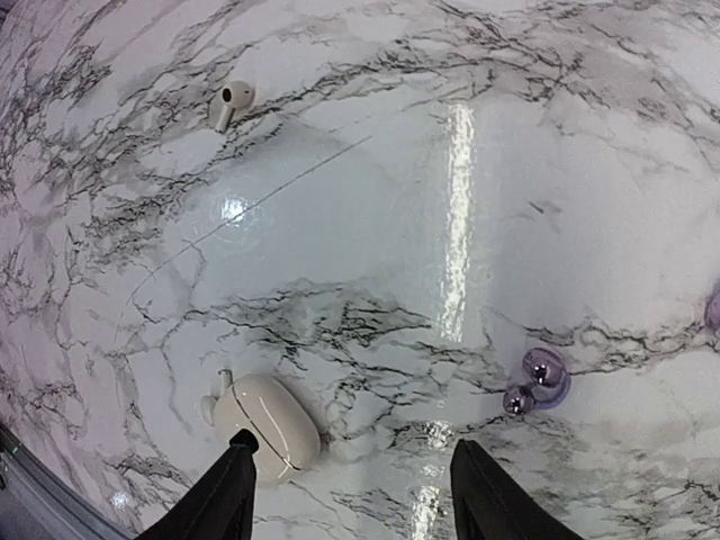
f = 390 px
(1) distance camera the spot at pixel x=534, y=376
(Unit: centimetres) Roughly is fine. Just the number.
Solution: 14
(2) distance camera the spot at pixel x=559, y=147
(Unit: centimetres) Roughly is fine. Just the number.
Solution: 14
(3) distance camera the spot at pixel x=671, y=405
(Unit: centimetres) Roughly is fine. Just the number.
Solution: 12
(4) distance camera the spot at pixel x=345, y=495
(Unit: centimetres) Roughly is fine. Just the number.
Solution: 17
